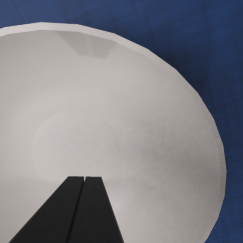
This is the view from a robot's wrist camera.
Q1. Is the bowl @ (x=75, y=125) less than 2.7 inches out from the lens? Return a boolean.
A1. false

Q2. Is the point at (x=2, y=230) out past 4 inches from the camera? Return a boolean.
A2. true

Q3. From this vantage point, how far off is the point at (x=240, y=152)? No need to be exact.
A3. around 7 inches

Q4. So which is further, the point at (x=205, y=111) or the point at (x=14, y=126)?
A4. the point at (x=14, y=126)

